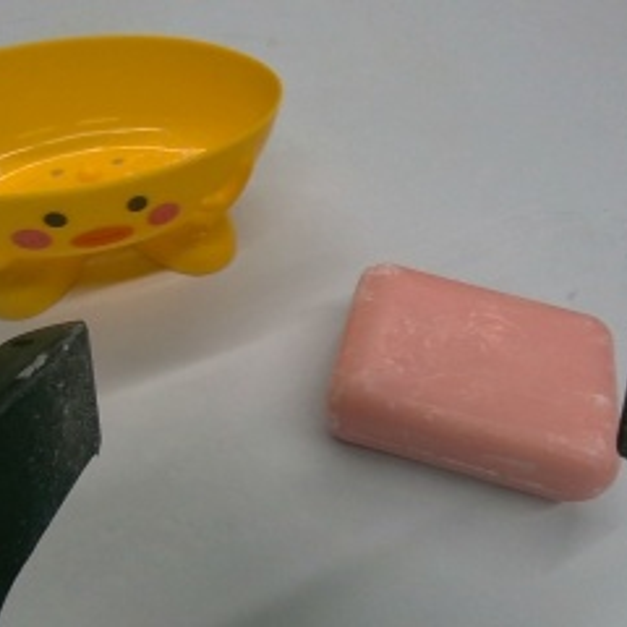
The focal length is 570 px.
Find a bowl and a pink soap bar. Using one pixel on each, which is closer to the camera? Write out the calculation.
Bowl: at (48, 152), depth ≈ 19.2 cm
Pink soap bar: at (474, 380), depth ≈ 14.8 cm
Comparison: 14.8 < 19.2
Answer: pink soap bar
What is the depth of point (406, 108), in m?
0.272
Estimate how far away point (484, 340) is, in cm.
15.5
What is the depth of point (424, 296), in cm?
16.3
